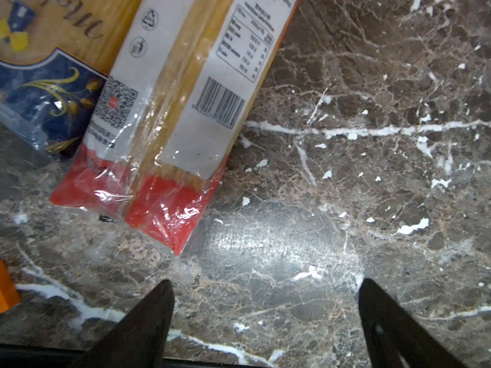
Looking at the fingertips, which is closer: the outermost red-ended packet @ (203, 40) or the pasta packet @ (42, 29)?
the outermost red-ended packet
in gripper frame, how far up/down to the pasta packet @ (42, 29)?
up: 9.6 cm
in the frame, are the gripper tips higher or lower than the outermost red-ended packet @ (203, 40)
lower
